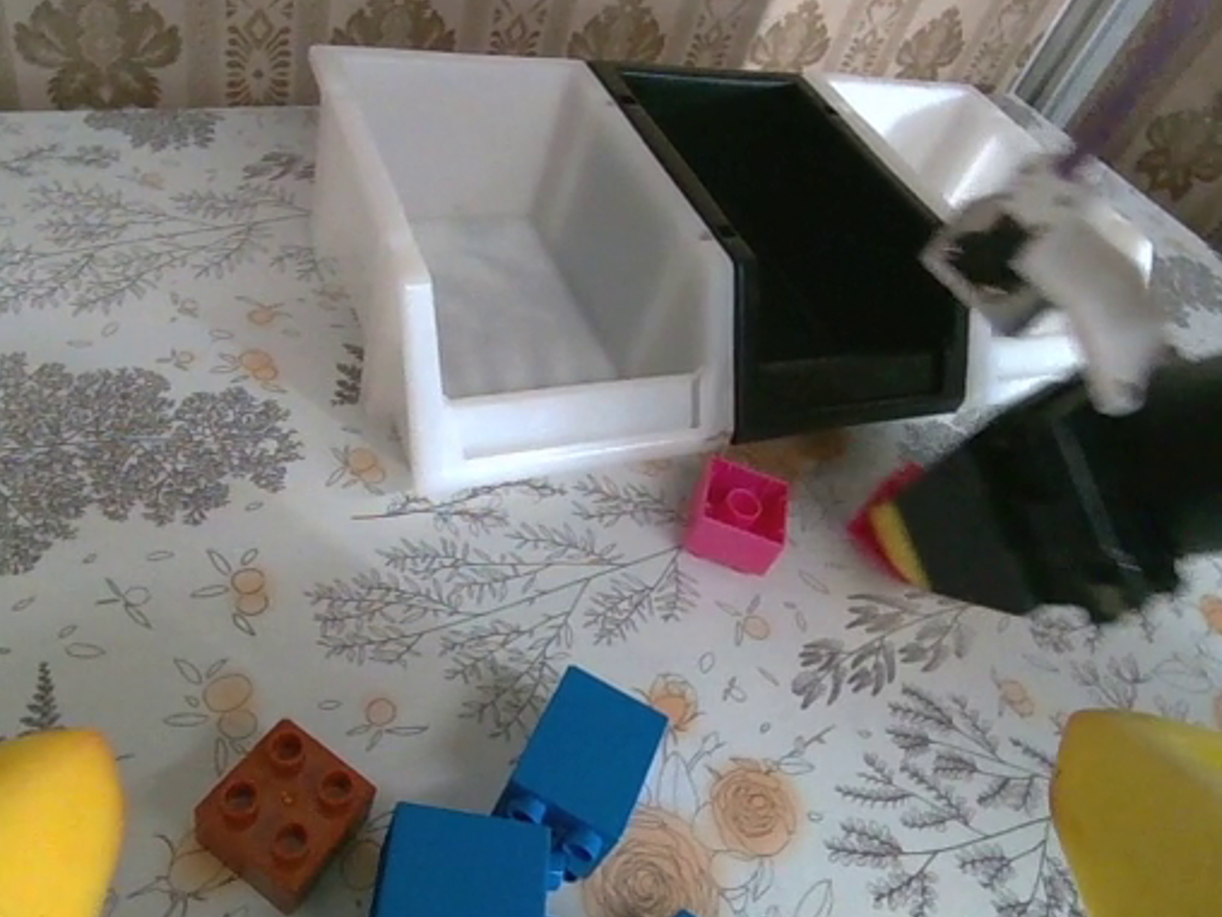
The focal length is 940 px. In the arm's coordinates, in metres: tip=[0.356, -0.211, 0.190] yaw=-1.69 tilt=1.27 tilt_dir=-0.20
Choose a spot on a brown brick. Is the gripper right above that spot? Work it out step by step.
Brown brick: at (282, 809)
Going straight down, the gripper lands: below the image
Error right in the image ≈ -0.036 m
Error up in the image ≈ 0.055 m
Image right, in the arm's axes = (cos(yaw), sin(yaw)) = (cos(-1.69), sin(-1.69)) = (-0.119, -0.993)
Image up, in the arm's axes = (-sin(yaw), cos(yaw)) = (0.993, -0.119)
Move = error right × image right + error up × image up = -0.036 × (-0.119, -0.993) + 0.055 × (0.993, -0.119) = (0.059, 0.029) m
Goal = tip + move = (0.356, -0.211) + (0.059, 0.029) = (0.415, -0.182) m
Distance to move = √(0.059² + 0.029²) = 0.066 m
Lined up (within 0.02 m)? 0.066 ≥ 0.02, so no
